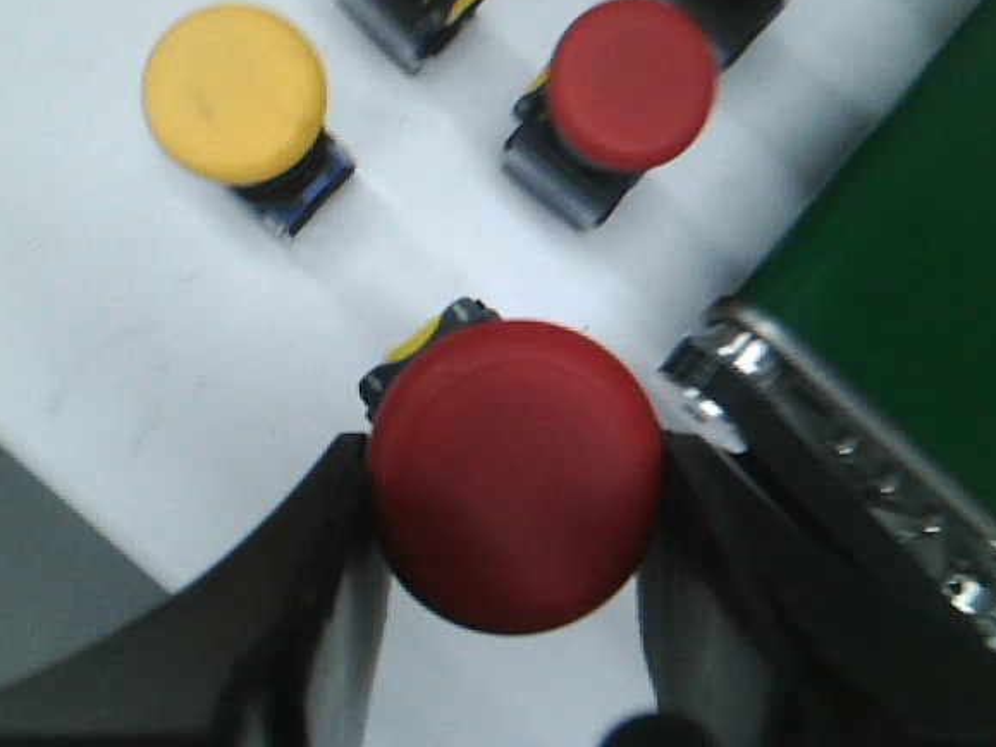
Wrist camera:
<question>For the red button at (515,446), is its width over 2.4 cm? Write 1 for yes and 0 for no.</question>
<answer>1</answer>
<question>What's the range from the camera to the red button at (515,446), in centimetres? Round it. Just the number.</question>
<answer>10</answer>
